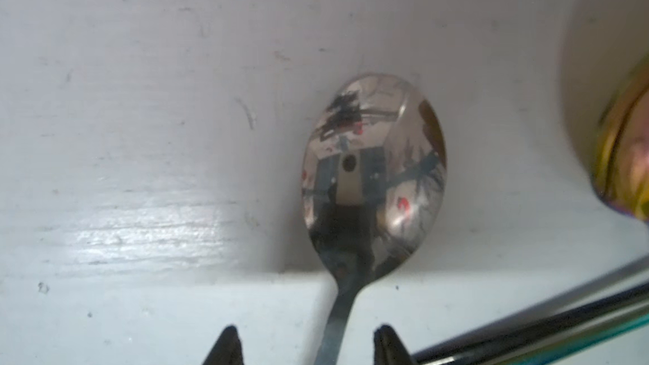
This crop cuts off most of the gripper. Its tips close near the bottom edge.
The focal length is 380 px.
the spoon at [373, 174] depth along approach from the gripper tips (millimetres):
17
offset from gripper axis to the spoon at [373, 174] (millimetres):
right: 17, up: 37
